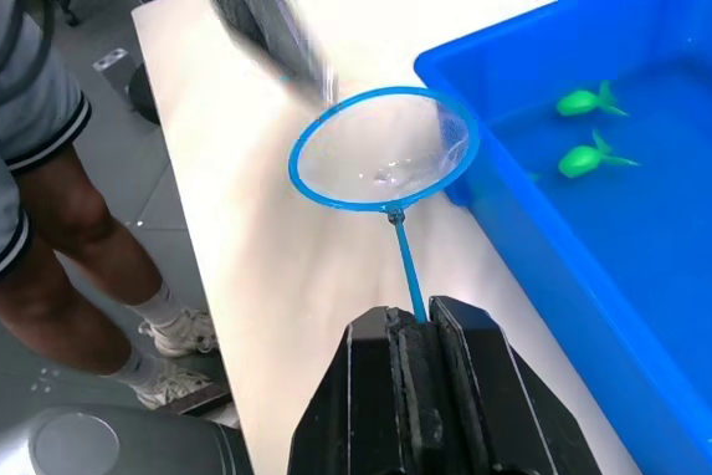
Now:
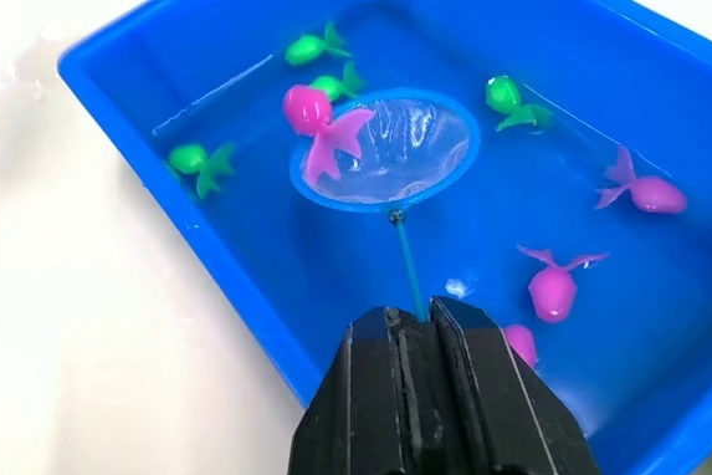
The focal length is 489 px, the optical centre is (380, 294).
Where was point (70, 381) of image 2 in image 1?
[301, 336]
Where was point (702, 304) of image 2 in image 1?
out of view
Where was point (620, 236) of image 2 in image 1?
out of view
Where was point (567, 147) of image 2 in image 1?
out of view
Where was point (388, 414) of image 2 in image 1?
on the gripper
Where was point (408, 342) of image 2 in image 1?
on the gripper
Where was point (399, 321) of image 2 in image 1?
on the gripper
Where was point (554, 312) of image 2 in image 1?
out of view
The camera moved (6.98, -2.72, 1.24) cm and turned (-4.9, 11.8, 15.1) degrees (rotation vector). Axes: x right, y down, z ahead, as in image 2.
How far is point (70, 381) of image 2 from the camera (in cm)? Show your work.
Same point in image 1: (301, 336)
Lens distortion: small
Corrected for the turn = (301, 336) rotated by (4.9, -11.8, -15.1) degrees = (204, 329)
Shift in x = 204 - 70 = 134 px
Pixels from centre = 204 - 380 = -176 px
Depth = (focal length * move right - pixels from centre * move ahead) / shift = (489 * 6.98 - (-176) * 1.24) / 134 = (3413.22 - (-218.24)) / 134 = 3631.46 / 134 = 27.1 cm
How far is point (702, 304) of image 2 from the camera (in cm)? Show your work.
Same point in image 1: out of view, so can't triangulate
Depth by eye ≈ 20.1 cm
